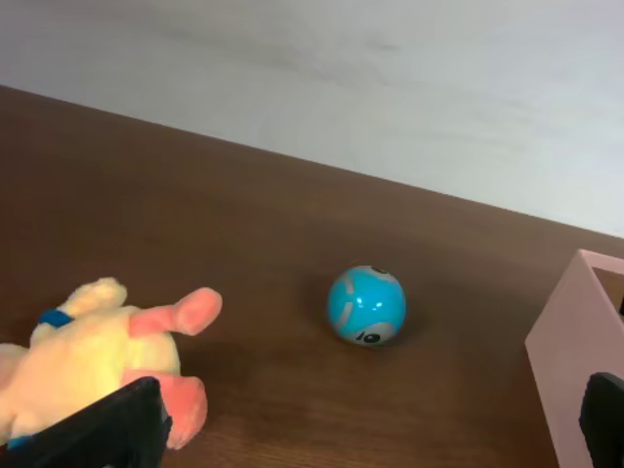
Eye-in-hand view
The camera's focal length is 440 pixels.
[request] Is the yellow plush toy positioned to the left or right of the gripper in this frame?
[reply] Left.
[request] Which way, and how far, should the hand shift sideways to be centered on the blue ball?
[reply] 0.3in left.
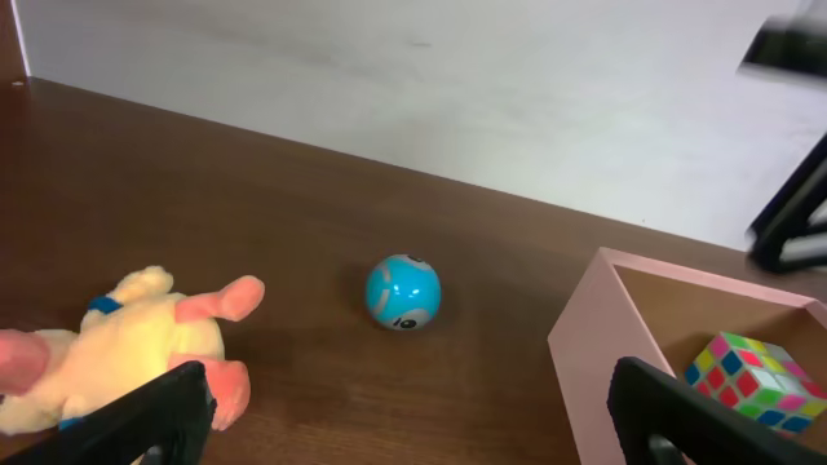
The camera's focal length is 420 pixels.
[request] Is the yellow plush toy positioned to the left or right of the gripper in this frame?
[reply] Left.
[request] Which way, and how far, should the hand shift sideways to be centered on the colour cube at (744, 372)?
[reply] 9.7in right.
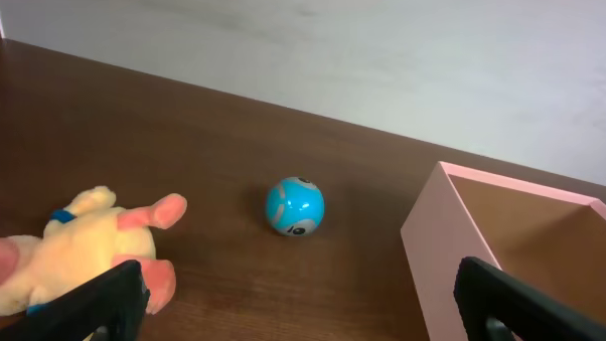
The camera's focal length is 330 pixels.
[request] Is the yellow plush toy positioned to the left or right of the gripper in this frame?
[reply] Left.
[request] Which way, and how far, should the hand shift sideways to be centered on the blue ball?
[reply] 0.3in left.
